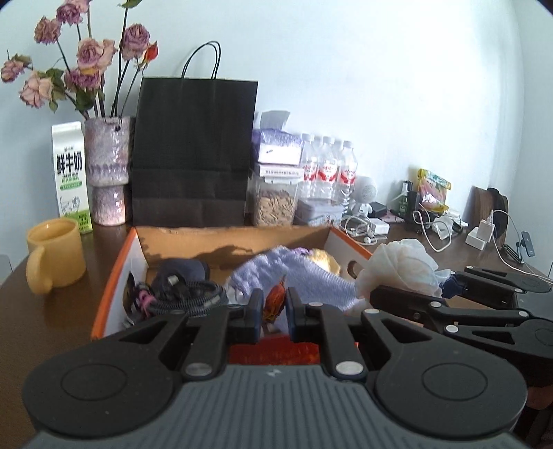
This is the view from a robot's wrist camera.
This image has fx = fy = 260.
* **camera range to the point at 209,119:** 49.2 centimetres
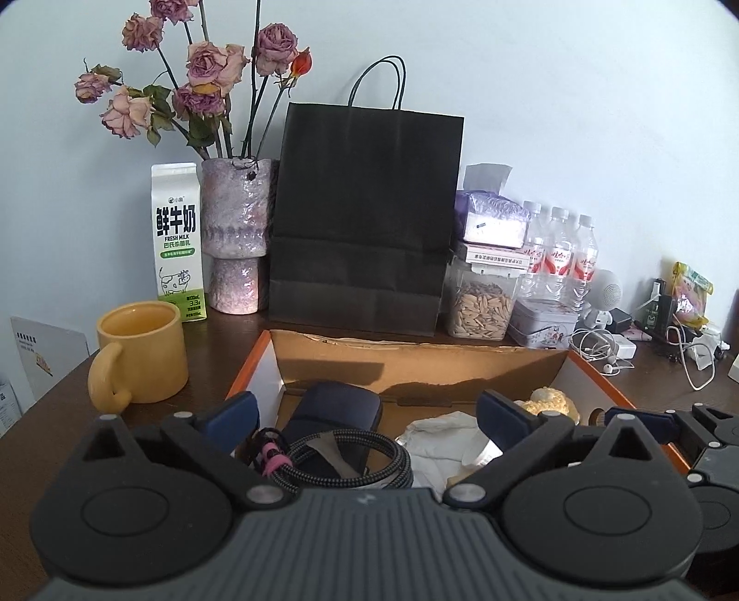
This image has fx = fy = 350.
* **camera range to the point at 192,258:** 45.1 centimetres
